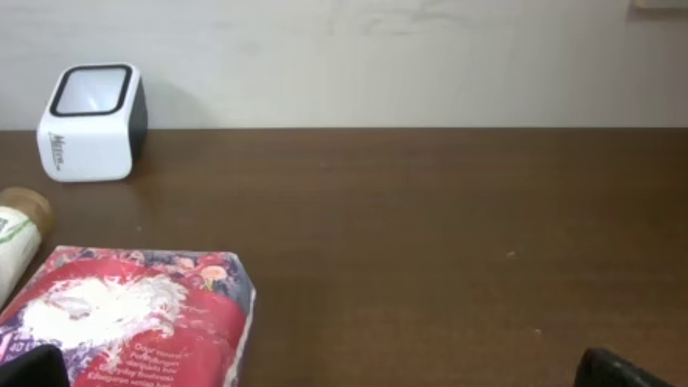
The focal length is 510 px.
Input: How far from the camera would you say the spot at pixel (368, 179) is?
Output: 51.6 centimeters from the camera.
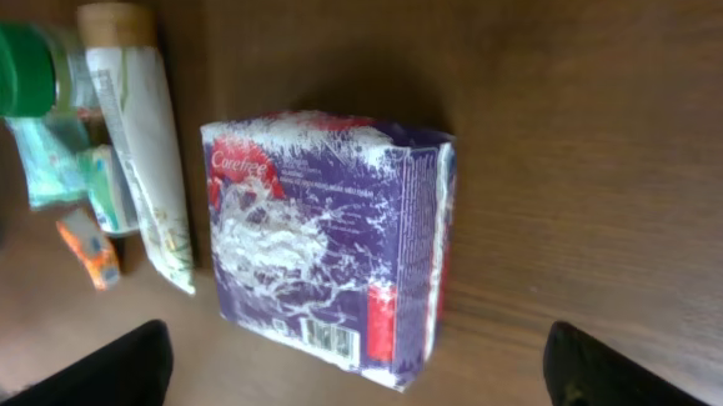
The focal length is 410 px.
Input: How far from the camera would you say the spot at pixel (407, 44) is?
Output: 20.6 centimeters from the camera.
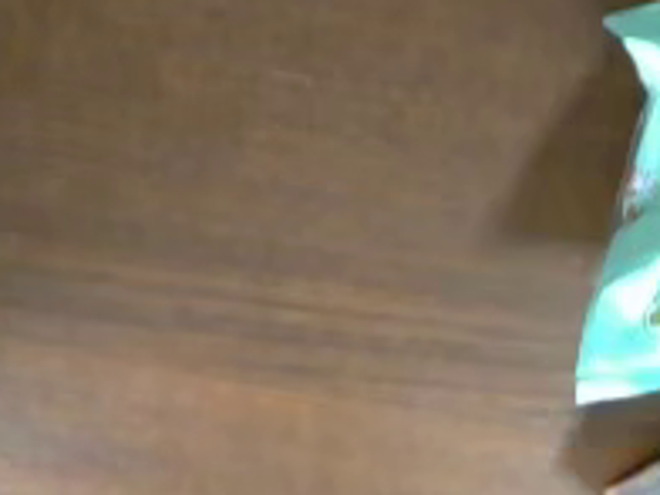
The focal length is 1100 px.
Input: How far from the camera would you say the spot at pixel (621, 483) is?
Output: 37.2 centimeters from the camera.
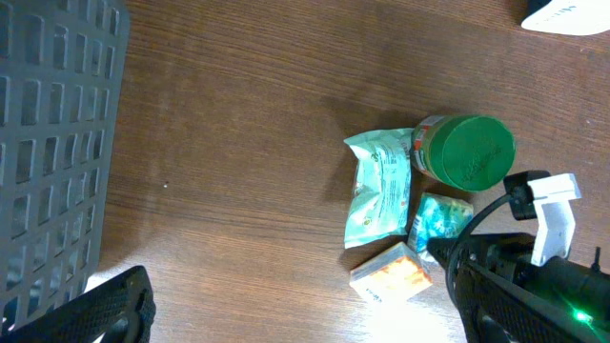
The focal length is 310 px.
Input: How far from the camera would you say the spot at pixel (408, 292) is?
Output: 35.3 centimeters from the camera.
